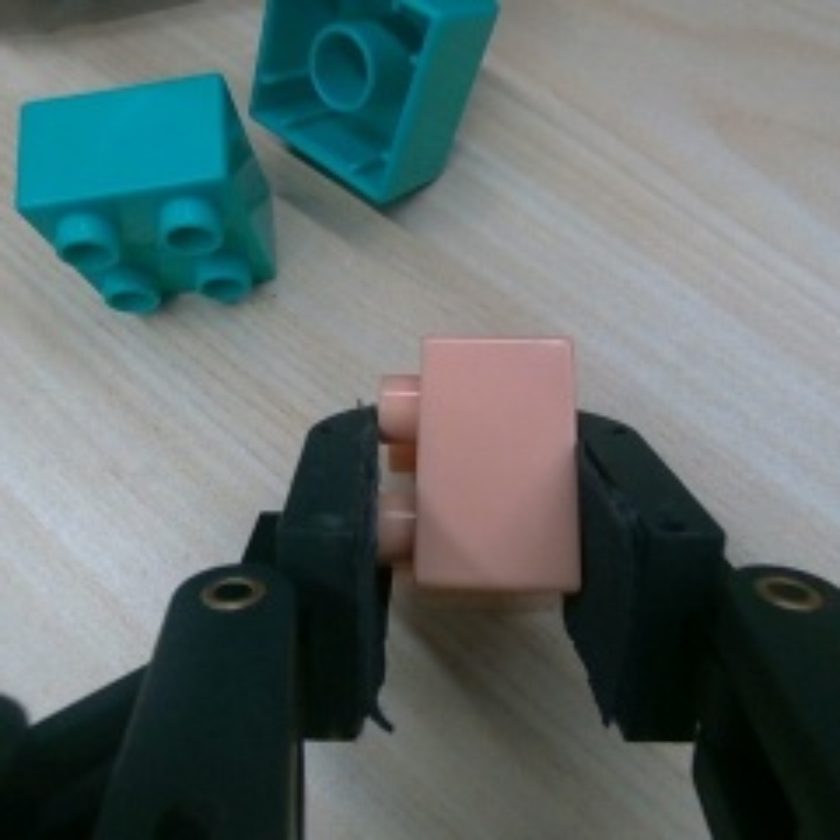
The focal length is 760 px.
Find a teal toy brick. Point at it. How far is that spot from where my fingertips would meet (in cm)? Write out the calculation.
Where the fingertips would meet: at (461, 464), depth ~ 11.2 cm
Teal toy brick: at (141, 183), depth ~ 10.9 cm
Ahead = object depth - fingertip depth = 10.9 - 11.2 = -0.3 cm
Right of the fingertips ~ -4.6 cm
Down from the fingertips ~ -4.1 cm
Total distance = sqrt(ahead**2 + right**2 + down**2) = sqrt((-0.3)**2 + (-4.6)**2 + (-4.1)**2) = 6.2 cm
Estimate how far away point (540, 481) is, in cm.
9.0
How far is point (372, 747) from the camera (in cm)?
11.3
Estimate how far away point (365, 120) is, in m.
0.13
